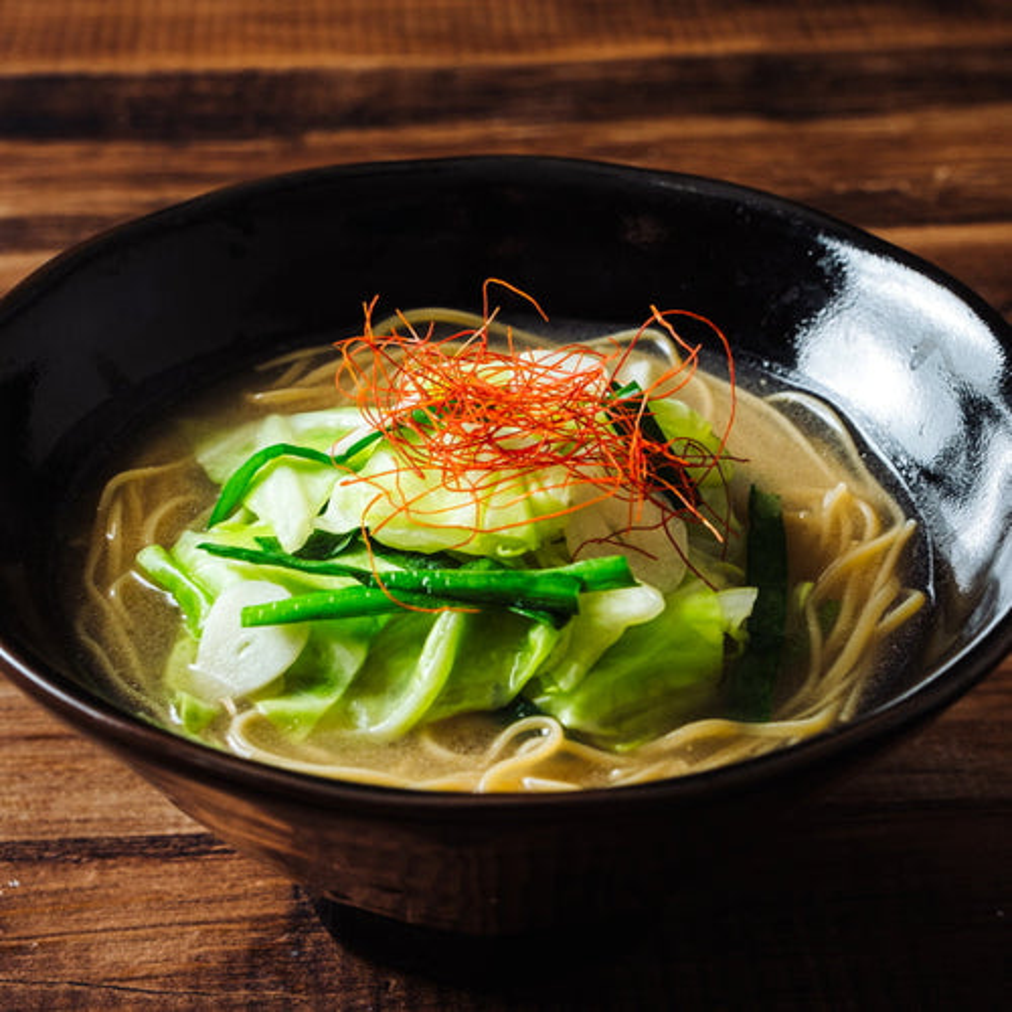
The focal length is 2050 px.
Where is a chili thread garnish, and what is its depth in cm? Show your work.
Position in the image: (525, 417)
Edge pixels: (339, 385), (723, 446)
Size in pixels = sqrt((723 - 339)^2 + (446 - 385)^2) = 389 px
Actual size ≈ 7.4 cm
Distance = focal length * actual size / size in pixels = 2050 * 7.4 / 389 = 39.0 cm
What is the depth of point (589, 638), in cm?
35.3
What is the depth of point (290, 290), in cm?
43.7
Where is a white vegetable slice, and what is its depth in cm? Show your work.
Position in the image: (241, 644)
Edge pixels: (207, 697), (282, 587)
Size in pixels = sqrt((282 - 207)^2 + (697 - 587)^2) = 133 px
Actual size ≈ 2.3 cm
Distance = focal length * actual size / size in pixels = 2050 * 2.3 / 133 = 35.5 cm
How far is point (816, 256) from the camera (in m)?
0.418
